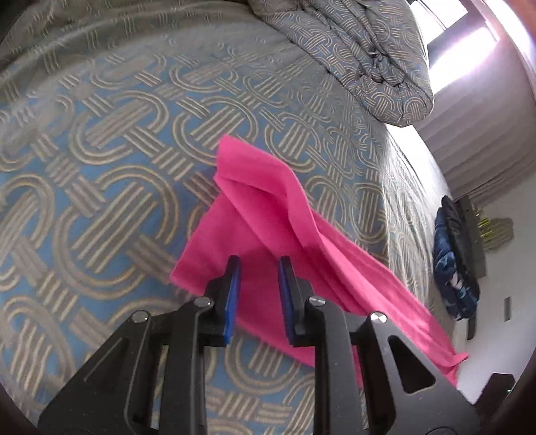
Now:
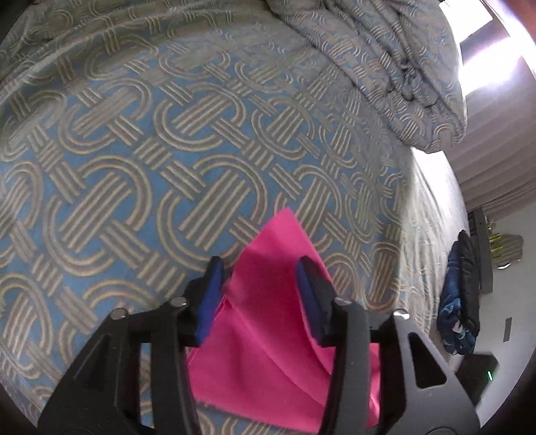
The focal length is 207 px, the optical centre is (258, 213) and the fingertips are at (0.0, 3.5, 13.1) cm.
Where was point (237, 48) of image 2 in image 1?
[240, 62]
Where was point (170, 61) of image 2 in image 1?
[180, 75]
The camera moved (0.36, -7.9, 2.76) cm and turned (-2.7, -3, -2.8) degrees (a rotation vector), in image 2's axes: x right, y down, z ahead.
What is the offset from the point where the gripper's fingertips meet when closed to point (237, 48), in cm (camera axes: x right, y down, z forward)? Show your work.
Match in image 1: (240, 62)
Lens distortion: too large to triangulate
Depth by eye ~ 20.3 cm
Right of the camera ~ -2.8 cm
Down from the camera ~ -21.3 cm
From the fingertips = (right, down, depth) - fingertips = (-2.8, -21.3, 20.3) - (0.0, 3.5, 13.1) = (-2.8, -24.8, 7.2) cm
Between the fingers? no
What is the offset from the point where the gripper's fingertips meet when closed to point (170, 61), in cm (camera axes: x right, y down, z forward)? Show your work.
Match in image 1: (180, 75)
Lens distortion: too large to triangulate
Depth by eye ~ 15.3 cm
Right of the camera ~ -9.0 cm
Down from the camera ~ -15.3 cm
From the fingertips = (right, down, depth) - fingertips = (-9.0, -15.3, 15.3) - (0.0, 3.5, 13.1) = (-9.0, -18.8, 2.2) cm
Between the fingers? no
